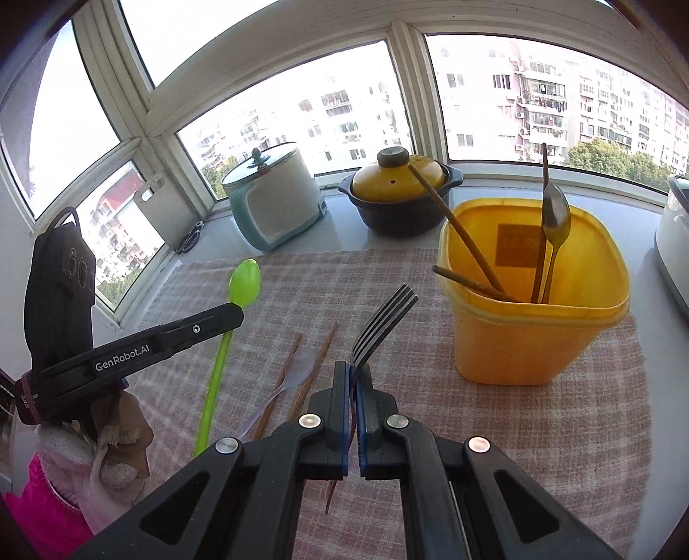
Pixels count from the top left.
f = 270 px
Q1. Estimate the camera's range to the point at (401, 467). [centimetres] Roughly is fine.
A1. 6 centimetres

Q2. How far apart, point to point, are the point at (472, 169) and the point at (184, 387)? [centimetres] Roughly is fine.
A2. 66 centimetres

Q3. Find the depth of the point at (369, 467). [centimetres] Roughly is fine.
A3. 7 centimetres

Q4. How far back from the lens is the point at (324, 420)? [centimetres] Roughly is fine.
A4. 8 centimetres

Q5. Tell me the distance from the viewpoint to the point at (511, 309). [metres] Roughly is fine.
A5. 0.12 metres

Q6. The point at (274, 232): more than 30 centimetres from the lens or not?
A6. Yes

